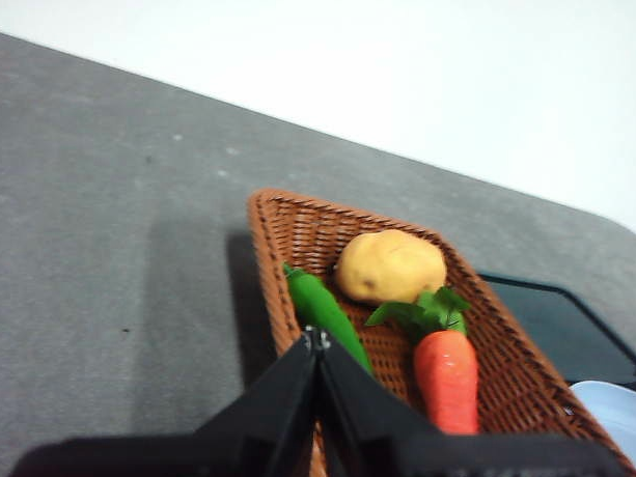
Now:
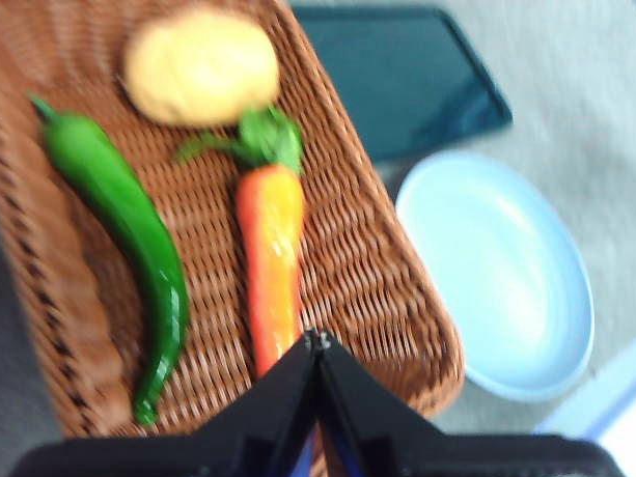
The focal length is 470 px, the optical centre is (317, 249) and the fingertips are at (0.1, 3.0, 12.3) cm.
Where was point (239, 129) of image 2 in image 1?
[418, 304]
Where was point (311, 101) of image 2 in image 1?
[472, 298]
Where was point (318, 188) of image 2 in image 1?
[484, 364]
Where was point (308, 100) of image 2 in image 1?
[469, 298]
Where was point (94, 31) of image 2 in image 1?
[319, 237]
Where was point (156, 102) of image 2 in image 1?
[360, 277]
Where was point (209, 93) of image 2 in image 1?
[399, 275]
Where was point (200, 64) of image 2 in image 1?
[397, 254]
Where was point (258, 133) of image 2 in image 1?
[434, 306]
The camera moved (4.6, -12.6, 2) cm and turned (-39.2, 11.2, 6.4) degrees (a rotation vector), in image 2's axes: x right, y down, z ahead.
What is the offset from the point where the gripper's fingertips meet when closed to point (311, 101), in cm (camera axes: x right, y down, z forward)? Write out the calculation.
Same point in image 1: (472, 298)
Lens distortion: small
With the camera's turn undone = (472, 298) rotated by (39.2, -11.2, -6.4) degrees = (376, -70)
Shift in y = -70 - 101 = -171 px
Pixels from centre = -70 - 249 = -319 px
Depth = (focal length * move down - pixels from centre * move ahead) / shift = (470 * (-12.6) - (-319) * 2) / (-171) = (-5922 - (-638)) / (-171) = -5284 / (-171) = 30.9 cm
Right of the camera = (x - centre x) * depth / focal length = (311 - 317) * 30.9 / 470 = -0.4 cm
Down from the camera = (y - centre y) * depth / focal length = (101 - 249) * 30.9 / 470 = -9.7 cm
Offset = (right, down, depth) - fingertips = (-0.4, -9.7, 30.9) - (0.1, 3.0, 12.3) = (-0.5, -12.7, 18.6) cm
Between the fingers? no
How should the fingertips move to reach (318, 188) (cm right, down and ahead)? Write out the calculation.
Same point in image 1: (484, 364)
Lens distortion: small
With the camera's turn undone = (484, 364) rotated by (39.2, -11.2, -6.4) degrees = (385, 12)
Shift in y = 12 - 188 = -176 px
Pixels from centre = 12 - 249 = -237 px
Depth = (focal length * move down - pixels from centre * move ahead) / shift = (470 * (-12.6) - (-237) * 2) / (-176) = (-5922 - (-474)) / (-176) = -5448 / (-176) = 31.0 cm
Right of the camera = (x - centre x) * depth / focal length = (318 - 317) * 31.0 / 470 = 0.1 cm
Down from the camera = (y - centre y) * depth / focal length = (188 - 249) * 31.0 / 470 = -4.0 cm
Offset = (right, down, depth) - fingertips = (0.1, -4.0, 31.0) - (0.1, 3.0, 12.3) = (0.0, -7.0, 18.7) cm
Between the fingers? no
